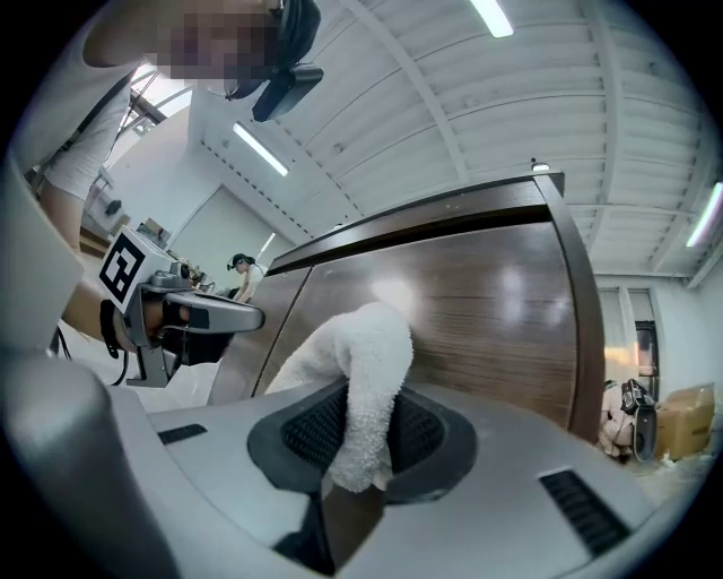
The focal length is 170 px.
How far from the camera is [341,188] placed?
2721 mm

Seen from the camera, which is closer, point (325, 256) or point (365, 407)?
point (365, 407)

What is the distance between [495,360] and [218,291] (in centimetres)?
431.8

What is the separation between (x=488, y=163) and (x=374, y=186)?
1665 millimetres

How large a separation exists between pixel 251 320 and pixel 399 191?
2.831 m

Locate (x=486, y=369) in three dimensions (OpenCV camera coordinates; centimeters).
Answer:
(8.1, 5.3, 9.4)

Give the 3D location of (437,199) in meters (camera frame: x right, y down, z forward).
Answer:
(0.099, -0.123, 0.207)

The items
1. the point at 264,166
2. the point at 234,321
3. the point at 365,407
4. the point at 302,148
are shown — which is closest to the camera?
the point at 365,407

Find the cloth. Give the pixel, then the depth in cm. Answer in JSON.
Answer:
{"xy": [362, 373], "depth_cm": 7.8}

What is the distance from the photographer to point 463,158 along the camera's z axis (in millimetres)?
1620

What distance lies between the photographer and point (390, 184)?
2377 mm

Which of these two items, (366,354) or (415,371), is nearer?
(366,354)

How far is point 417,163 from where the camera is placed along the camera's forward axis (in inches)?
75.87

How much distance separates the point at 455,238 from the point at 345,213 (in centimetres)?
322.3

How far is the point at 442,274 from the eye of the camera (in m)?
0.153

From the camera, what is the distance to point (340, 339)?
0.092 meters

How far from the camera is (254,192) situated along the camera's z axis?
334.6 cm

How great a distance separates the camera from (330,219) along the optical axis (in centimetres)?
361.0
